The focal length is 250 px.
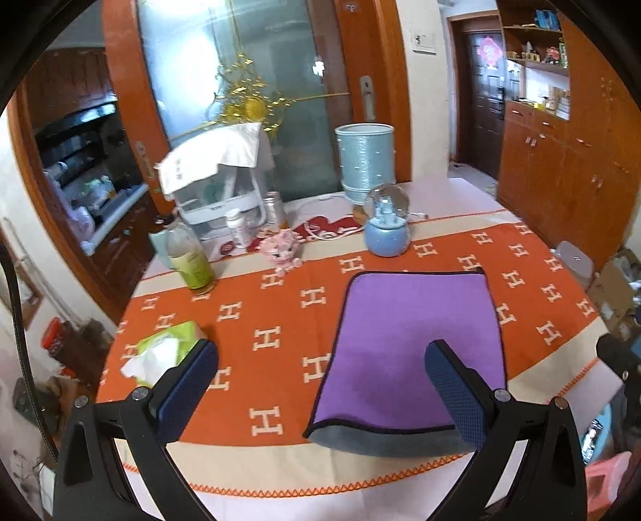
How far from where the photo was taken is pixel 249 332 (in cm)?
43.2

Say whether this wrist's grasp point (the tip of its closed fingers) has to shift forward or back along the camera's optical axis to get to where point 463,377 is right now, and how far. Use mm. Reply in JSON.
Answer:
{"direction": "back", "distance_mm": 53}

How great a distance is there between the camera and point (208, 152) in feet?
1.71

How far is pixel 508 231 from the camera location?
520 mm

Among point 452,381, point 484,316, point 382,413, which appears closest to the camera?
point 452,381

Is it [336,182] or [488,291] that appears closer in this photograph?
[488,291]

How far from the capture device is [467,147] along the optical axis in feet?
8.64

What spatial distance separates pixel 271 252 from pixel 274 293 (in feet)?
0.28

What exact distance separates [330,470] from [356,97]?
0.88 metres

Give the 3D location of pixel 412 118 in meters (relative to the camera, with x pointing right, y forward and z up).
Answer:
(0.307, 0.652, 0.500)

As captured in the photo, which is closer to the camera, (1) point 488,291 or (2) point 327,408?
(2) point 327,408

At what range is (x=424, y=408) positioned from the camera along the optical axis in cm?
28.2

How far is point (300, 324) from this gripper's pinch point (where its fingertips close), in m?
0.31

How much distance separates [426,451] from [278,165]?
32.82 inches

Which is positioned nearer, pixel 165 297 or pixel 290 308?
pixel 290 308

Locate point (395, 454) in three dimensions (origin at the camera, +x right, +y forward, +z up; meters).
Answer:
(0.097, 0.238, -0.231)

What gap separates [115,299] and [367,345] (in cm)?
145.6

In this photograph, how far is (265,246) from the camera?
49.6cm

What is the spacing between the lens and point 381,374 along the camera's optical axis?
0.34 meters

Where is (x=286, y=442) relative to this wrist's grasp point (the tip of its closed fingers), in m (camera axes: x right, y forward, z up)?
(-0.045, 0.150, -0.201)

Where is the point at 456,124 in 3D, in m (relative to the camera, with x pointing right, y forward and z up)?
(1.794, 2.439, 1.916)

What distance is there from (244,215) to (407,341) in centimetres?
54.0

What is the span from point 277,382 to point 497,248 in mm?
566

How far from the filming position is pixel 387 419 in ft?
0.92

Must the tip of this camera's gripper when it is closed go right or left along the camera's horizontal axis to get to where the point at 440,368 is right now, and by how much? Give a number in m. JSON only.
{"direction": "right", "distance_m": 0.055}

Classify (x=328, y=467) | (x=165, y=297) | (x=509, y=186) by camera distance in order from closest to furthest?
(x=328, y=467)
(x=165, y=297)
(x=509, y=186)

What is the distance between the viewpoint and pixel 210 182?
63.1 cm
